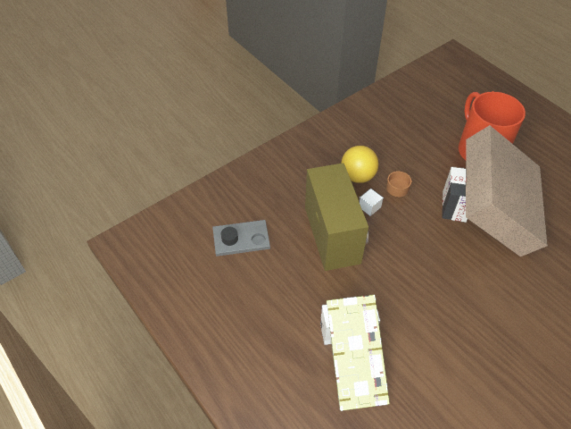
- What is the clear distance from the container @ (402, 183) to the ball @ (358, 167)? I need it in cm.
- approx. 2.2 cm
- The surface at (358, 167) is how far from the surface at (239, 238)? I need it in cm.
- approx. 23.9 cm
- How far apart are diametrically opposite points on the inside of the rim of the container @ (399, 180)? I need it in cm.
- approx. 3.9 cm
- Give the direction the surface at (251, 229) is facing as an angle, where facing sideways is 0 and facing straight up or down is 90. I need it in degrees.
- approx. 89 deg
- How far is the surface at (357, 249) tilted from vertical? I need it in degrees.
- approx. 0 deg
